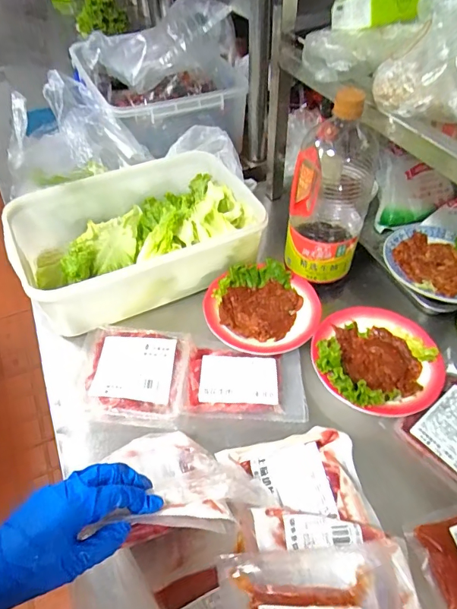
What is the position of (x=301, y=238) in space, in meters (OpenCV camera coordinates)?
(0.106, -0.095, 0.616)

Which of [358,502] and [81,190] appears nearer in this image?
[358,502]

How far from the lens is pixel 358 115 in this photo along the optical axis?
502 millimetres

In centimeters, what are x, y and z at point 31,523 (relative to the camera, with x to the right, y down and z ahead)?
(-15.0, 16.6, 32.5)

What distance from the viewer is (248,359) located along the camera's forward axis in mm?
578

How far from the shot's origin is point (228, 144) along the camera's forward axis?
0.805 metres

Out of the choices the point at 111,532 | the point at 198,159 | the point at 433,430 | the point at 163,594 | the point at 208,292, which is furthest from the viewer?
the point at 198,159

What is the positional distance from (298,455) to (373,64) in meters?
0.480

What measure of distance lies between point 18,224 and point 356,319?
53.5 cm

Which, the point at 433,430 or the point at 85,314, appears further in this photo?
the point at 85,314

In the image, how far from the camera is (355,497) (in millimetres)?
465

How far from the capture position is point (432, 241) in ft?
2.226

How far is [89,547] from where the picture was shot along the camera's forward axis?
0.331 m

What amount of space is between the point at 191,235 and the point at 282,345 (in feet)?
0.740

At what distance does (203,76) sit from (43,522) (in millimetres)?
820

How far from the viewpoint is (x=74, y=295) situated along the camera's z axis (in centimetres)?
53.5

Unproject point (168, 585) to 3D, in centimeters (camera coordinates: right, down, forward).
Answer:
(-5.9, 27.4, 41.7)

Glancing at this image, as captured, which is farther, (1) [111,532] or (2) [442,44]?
(2) [442,44]

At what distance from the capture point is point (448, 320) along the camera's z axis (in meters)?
0.634

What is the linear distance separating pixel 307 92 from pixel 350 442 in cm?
70.5

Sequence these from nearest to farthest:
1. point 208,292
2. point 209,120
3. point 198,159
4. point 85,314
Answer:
point 85,314 → point 208,292 → point 198,159 → point 209,120

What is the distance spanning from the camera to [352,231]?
1.999 feet

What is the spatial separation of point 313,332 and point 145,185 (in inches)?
14.86
